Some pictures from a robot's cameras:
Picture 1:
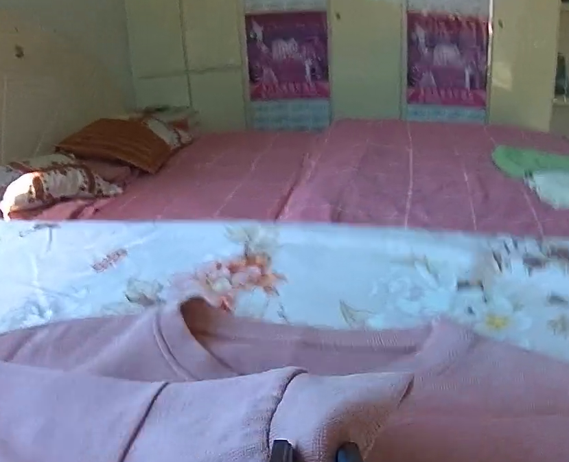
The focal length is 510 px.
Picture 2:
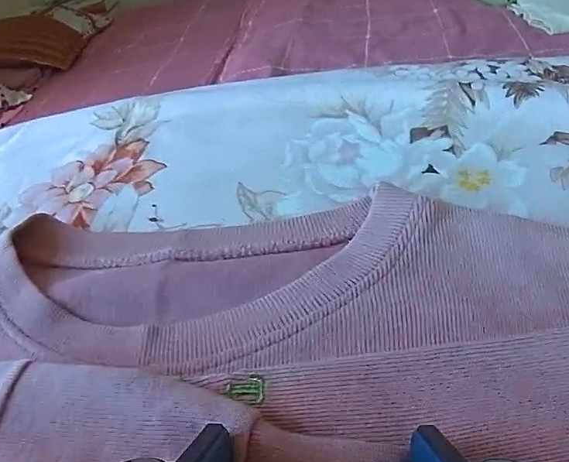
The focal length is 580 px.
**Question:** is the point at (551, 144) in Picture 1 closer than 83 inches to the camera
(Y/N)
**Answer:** Y.

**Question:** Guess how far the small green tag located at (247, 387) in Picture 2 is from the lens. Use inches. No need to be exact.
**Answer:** ~7 inches.

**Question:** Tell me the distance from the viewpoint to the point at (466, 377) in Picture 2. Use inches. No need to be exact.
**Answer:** ~7 inches.

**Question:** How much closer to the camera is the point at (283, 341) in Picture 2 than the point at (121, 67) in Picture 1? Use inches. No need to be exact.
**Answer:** 87 inches.

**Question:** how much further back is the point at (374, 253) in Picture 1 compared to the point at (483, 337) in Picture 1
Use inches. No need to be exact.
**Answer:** ~5 inches.

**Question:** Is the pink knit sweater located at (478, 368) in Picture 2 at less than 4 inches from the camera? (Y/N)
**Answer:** N.

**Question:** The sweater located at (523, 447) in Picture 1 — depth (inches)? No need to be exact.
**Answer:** ~9 inches.

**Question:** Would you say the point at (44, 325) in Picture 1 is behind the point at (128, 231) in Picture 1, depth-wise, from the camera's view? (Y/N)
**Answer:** N.

